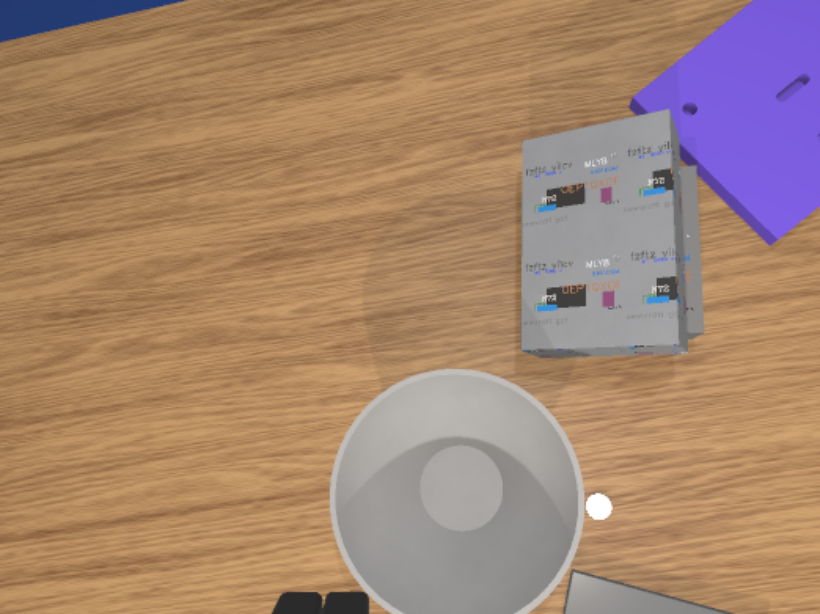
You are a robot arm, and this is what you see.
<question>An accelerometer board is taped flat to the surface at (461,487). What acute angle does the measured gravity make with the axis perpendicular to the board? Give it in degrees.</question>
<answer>0</answer>
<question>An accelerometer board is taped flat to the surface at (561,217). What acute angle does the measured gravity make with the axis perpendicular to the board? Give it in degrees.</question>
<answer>23</answer>
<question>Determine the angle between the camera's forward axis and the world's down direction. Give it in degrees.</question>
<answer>15</answer>
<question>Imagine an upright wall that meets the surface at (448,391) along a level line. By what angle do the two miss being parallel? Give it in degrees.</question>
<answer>33</answer>
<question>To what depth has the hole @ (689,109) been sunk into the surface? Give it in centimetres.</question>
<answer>1.2</answer>
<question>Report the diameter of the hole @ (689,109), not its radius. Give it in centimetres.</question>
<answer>1.1</answer>
